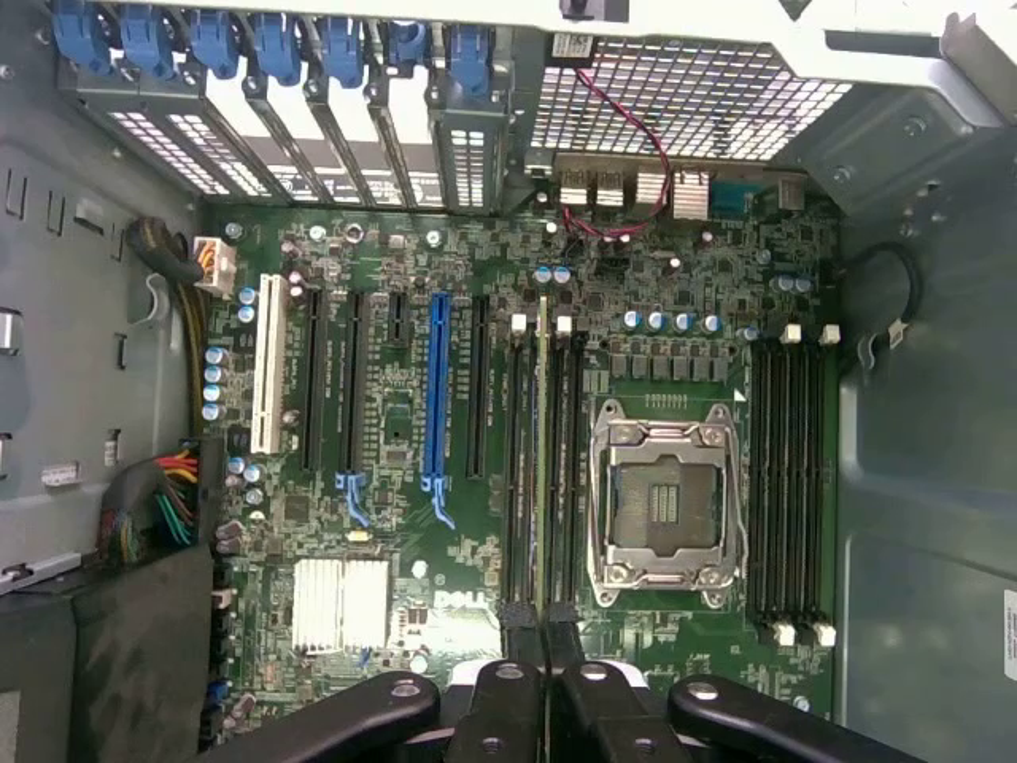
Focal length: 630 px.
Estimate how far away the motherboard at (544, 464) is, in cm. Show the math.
Actual size ≈ 30.6 cm
Edges: (230, 468), (835, 462)
Size in pixels = √((835 − 230)² + (468 − 462)²) = 605 px
Distance = focal length × actual size ÷ size in pixels = 630 × 30.6 ÷ 605 = 31.9 cm
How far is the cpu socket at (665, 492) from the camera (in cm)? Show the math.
Actual size ≈ 8.4 cm
Edges: (665, 422), (665, 588)
Size in pixels = 588 − 422 = 166 px
Distance = focal length × actual size ÷ size in pixels = 630 × 8.4 ÷ 166 = 31.9 cm
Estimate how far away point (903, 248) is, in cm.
27.5
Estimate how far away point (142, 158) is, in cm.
26.0
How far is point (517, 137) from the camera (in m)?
0.277
